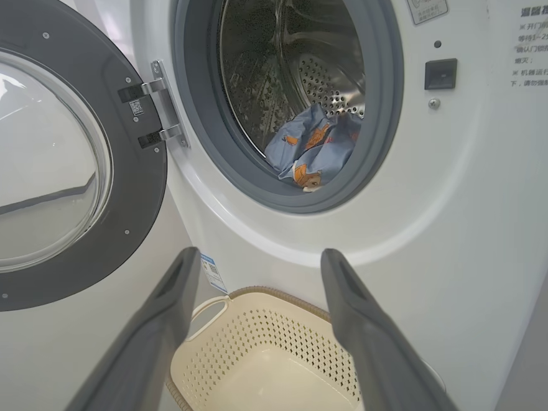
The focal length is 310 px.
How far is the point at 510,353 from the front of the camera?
30.5 centimetres

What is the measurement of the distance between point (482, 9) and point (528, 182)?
0.12 metres

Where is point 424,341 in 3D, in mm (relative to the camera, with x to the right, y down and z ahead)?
(184, 167, 372)

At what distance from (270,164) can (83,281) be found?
0.38 meters

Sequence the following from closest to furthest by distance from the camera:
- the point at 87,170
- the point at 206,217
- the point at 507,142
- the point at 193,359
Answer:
the point at 507,142 → the point at 87,170 → the point at 193,359 → the point at 206,217

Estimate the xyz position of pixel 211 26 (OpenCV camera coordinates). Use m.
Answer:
(-0.091, -0.256, 0.450)

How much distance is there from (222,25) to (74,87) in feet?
0.76

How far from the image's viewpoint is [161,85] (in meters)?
0.49

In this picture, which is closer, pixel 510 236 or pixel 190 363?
pixel 510 236

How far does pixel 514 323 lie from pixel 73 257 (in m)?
0.58

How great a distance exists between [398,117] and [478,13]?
92 mm

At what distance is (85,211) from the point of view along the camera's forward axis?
1.501 ft

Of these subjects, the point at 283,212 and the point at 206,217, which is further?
the point at 206,217

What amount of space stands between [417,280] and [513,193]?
0.440 ft

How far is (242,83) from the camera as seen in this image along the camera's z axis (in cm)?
67.3

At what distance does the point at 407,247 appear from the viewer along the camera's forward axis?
32.5cm

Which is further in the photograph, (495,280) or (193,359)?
(193,359)

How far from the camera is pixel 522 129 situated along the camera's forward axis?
221 millimetres

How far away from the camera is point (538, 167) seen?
0.23 metres

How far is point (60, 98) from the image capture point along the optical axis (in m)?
0.40

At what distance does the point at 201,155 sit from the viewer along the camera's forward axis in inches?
20.89

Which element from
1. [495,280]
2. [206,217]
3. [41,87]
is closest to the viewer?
[495,280]

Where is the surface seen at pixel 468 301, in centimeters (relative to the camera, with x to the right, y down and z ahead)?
(19.4, 9.7, 30.9)
